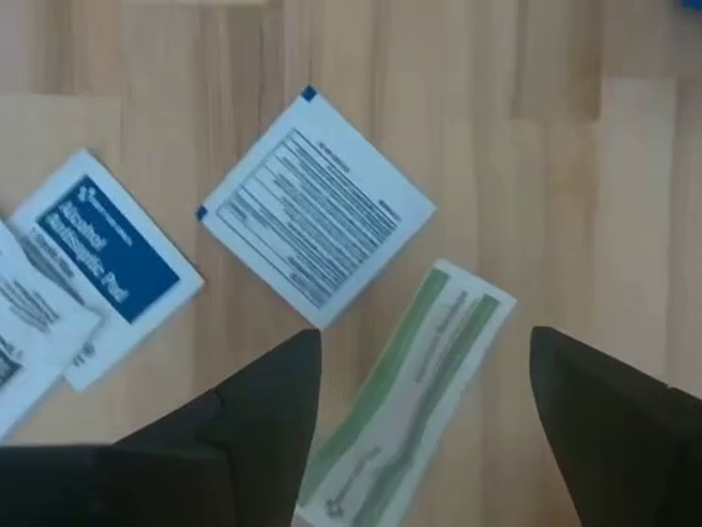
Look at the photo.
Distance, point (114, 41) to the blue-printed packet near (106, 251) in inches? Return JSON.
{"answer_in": 2.3}
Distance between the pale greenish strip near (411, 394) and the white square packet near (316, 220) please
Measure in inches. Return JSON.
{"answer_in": 2.3}
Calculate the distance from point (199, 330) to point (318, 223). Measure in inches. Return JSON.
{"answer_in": 1.8}
